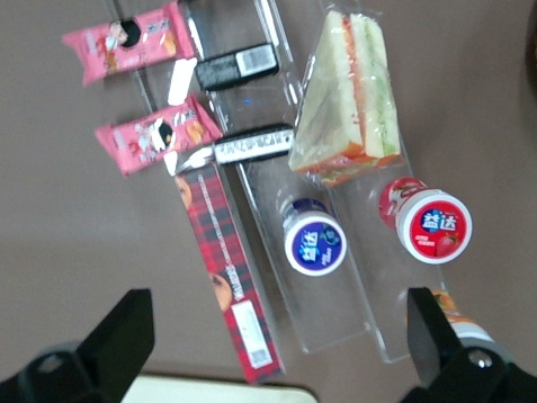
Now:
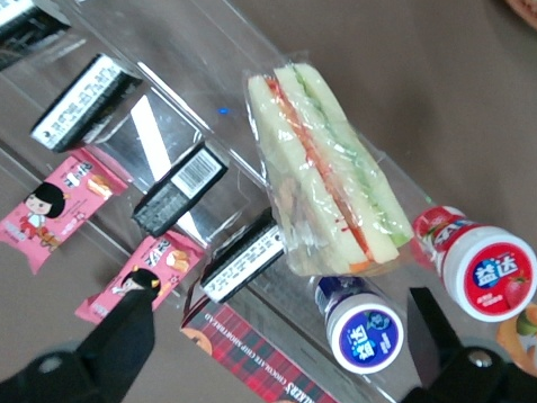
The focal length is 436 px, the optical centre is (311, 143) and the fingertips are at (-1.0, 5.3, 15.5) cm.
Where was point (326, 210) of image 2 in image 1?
[348, 106]
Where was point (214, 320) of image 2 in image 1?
[203, 182]
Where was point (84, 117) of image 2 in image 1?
out of view
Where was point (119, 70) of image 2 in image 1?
out of view
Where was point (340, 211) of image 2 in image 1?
[357, 111]
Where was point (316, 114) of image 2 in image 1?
[368, 53]
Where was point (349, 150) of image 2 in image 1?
[380, 83]
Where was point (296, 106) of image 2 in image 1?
[356, 40]
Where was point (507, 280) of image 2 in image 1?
[443, 234]
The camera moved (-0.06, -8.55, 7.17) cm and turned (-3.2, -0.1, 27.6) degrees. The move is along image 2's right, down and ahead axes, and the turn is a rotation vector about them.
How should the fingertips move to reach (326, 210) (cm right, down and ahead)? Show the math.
Same point in image 1: (348, 106)
Lens distortion: small
Corrected for the turn = (348, 106) rotated by (3.2, 0.1, -27.6) degrees = (322, 69)
Parallax in y = 69 - 210 = -141 px
Pixels from centre = 69 - 143 = -74 px
Depth = (focal length * move down - pixels from centre * move ahead) / parallax = (436 * (-8.55) - (-74) * 7.17) / (-141) = (-3727.8 - (-530.58)) / (-141) = -3197.22 / (-141) = 22.7 cm
Right of the camera = (x - centre x) * depth / focal length = (326 - 311) * 22.7 / 436 = 0.8 cm
Down from the camera = (y - centre y) * depth / focal length = (210 - 143) * 22.7 / 436 = 3.5 cm
Offset = (right, down, depth) - fingertips = (0.8, 3.5, 22.7) - (-1.0, 5.3, 15.5) = (1.8, -1.8, 7.2) cm
Would closing now pinch that exact spot? no
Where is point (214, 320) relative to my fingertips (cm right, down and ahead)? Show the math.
Same point in image 1: (203, 182)
Lens distortion: small
Corrected for the turn = (203, 182) rotated by (3.2, 0.1, -27.6) degrees = (229, 204)
Parallax in y = 204 - 320 = -116 px
Pixels from centre = 204 - 143 = 61 px
Depth = (focal length * move down - pixels from centre * move ahead) / parallax = (436 * (-8.55) - 61 * 7.17) / (-116) = (-3727.8 - 437.37) / (-116) = -4165.17 / (-116) = 35.9 cm
Right of the camera: about -8.1 cm
Down from the camera: about 14.7 cm
Offset = (right, down, depth) - fingertips = (-8.1, 14.7, 35.9) - (-1.0, 5.3, 15.5) = (-7.1, 9.4, 20.4) cm
Would closing now pinch that exact spot? no
